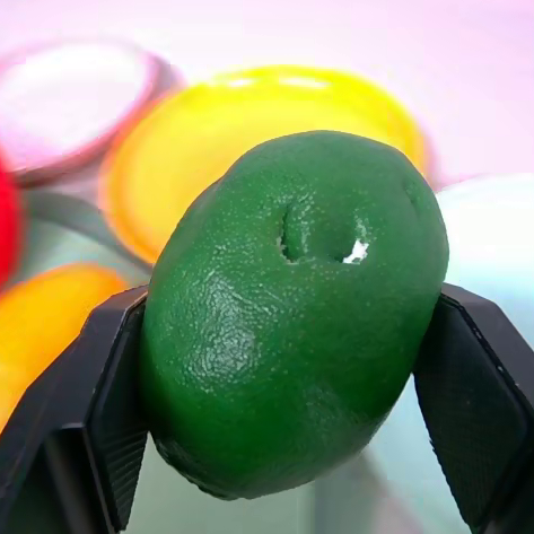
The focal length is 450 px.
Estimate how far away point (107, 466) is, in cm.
6.1
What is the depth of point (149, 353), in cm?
7.3
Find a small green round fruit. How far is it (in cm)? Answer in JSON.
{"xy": [296, 282], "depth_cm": 6.9}
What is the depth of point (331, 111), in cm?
30.7
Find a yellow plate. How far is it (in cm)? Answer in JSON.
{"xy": [304, 102], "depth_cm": 31.8}
